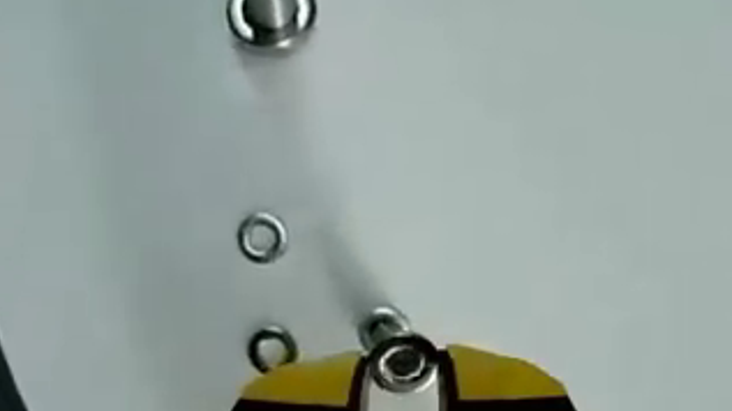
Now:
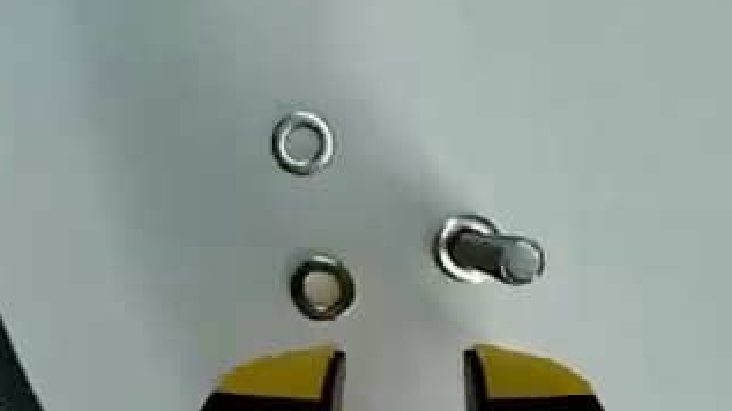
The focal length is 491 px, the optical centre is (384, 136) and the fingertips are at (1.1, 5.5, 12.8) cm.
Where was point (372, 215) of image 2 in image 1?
[316, 298]
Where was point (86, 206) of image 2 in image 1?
[81, 273]
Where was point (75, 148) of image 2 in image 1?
[72, 224]
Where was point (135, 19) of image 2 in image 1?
[124, 121]
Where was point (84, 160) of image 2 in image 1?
[80, 235]
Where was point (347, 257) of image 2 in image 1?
[293, 328]
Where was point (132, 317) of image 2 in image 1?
[119, 365]
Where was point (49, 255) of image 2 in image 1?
[49, 307]
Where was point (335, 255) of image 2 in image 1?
[284, 326]
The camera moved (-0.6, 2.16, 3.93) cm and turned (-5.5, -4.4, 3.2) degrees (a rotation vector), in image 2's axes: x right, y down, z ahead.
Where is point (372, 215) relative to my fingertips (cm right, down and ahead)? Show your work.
In image 1: (316, 298)
Lens distortion: too large to triangulate
Depth ≈ 14.5 cm
Right of the camera = (x − centre x) × depth ÷ focal length = (372 − 384) × 14.5 ÷ 491 = -0.4 cm
Down from the camera = (y − centre y) × depth ÷ focal length = (215 − 136) × 14.5 ÷ 491 = 2.3 cm
Offset = (right, down, depth) − fingertips = (-0.4, 2.3, 14.5) − (1.1, 5.5, 12.8) = (-1.5, -3.2, 1.7) cm
Is that point where the fingertips would close? no
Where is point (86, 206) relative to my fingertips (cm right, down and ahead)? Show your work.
In image 1: (81, 273)
Lens distortion: too large to triangulate
Depth ≈ 14.1 cm
Right of the camera ≈ -10.0 cm
Down from the camera ≈ 2.4 cm
Offset = (right, down, depth) − fingertips = (-10.0, 2.4, 14.1) − (1.1, 5.5, 12.8) = (-11.1, -3.1, 1.3) cm
Is that point where the fingertips would close? no
